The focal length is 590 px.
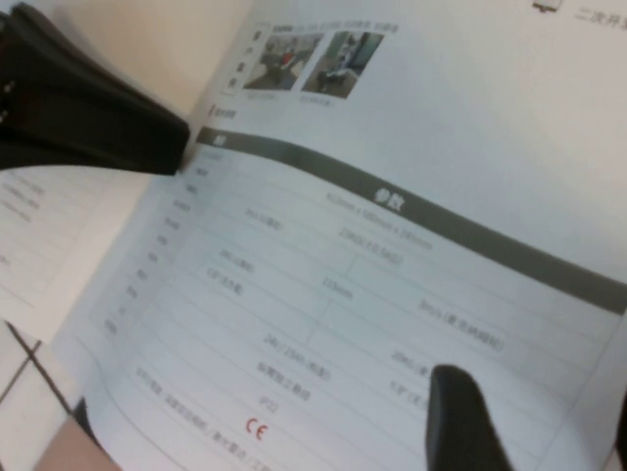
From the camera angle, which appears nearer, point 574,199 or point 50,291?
point 574,199

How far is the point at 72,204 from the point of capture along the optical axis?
261 mm

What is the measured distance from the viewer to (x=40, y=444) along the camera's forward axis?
0.827 feet

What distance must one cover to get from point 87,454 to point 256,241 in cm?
10.5

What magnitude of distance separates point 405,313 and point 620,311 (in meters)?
0.057

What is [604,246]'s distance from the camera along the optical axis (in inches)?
6.40

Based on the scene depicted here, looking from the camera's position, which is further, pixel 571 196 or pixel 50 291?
pixel 50 291

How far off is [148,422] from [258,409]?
0.046 meters

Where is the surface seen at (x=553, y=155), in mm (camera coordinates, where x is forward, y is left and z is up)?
(177, -71, 28)

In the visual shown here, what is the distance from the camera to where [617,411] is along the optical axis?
0.487ft

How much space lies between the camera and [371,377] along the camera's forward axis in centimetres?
17.7

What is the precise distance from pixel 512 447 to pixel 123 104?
0.176 metres

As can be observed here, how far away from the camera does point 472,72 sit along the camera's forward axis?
7.81 inches

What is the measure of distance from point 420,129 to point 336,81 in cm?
4.3

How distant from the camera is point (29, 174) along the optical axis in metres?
0.270

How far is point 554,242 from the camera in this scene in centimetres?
16.8

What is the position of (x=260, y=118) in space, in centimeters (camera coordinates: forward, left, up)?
(23.6, 2.0, 5.2)

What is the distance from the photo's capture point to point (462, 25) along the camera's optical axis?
207 mm

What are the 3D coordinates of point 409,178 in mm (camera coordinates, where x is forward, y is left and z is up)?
(194, -32, 23)

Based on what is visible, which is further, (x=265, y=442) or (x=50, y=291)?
(x=50, y=291)

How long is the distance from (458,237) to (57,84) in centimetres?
14.7
